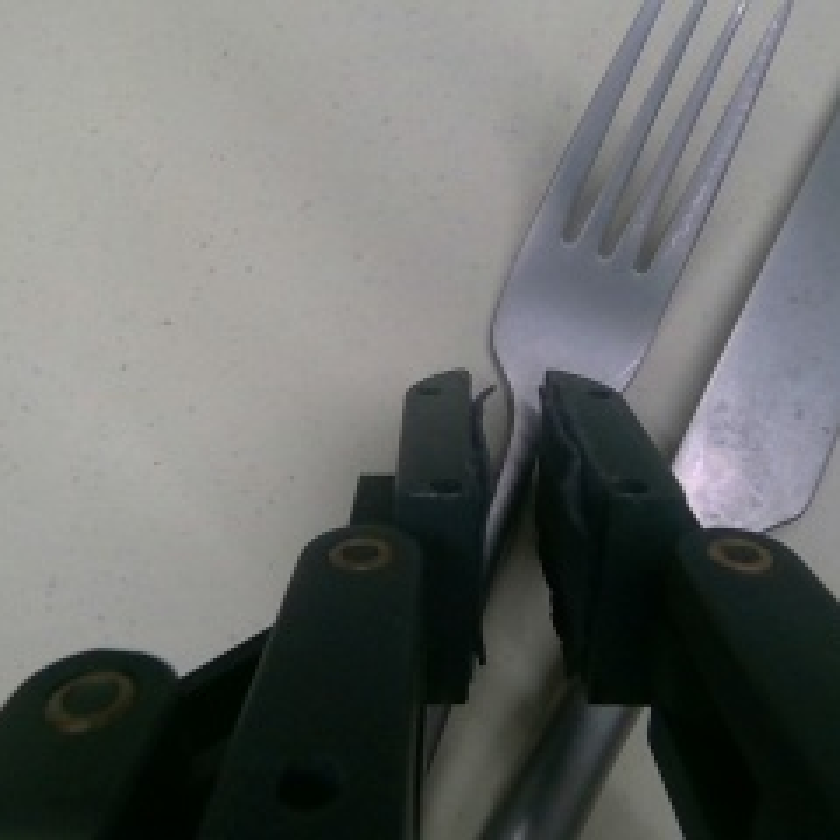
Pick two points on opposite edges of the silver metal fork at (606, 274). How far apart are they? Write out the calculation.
True size ~ 2.3 cm
Endpoints: (525, 238), (666, 301)
Size in pixels = sqrt((666 - 525)**2 + (301 - 238)**2) = 154 px
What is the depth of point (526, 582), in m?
0.100
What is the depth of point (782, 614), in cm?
6.2
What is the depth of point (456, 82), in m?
0.120
